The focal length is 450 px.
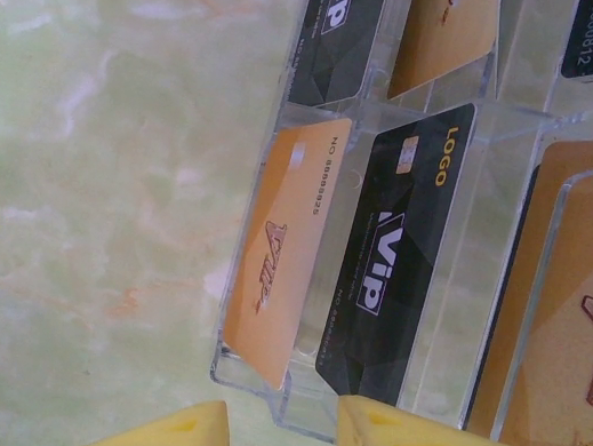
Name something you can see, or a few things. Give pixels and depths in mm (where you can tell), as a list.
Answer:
- clear card rack (259, 383)
- orange-gold card (277, 255): 153 mm
- black VIP card (391, 272): 125 mm

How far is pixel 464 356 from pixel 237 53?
0.156m

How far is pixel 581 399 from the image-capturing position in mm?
95

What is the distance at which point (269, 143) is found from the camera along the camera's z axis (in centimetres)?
18.4

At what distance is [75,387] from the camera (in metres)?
0.179

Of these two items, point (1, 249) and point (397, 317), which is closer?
point (397, 317)

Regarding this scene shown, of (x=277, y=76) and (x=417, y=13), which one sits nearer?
(x=417, y=13)

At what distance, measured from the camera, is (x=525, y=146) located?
0.187 m

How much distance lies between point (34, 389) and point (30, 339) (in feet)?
0.071

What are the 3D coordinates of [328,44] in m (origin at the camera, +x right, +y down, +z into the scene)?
(0.011, -0.062, 0.158)

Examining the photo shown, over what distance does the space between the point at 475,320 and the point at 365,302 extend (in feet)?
0.244

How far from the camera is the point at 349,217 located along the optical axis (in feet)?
0.523

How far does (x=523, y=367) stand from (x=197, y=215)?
0.128 m

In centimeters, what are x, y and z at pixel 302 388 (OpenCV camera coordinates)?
(0.2, 6.8, 18.1)

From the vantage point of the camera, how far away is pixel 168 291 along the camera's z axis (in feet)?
0.596

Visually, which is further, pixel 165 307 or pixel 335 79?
pixel 165 307

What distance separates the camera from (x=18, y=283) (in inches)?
7.09

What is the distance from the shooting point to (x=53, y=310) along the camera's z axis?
18.0 centimetres
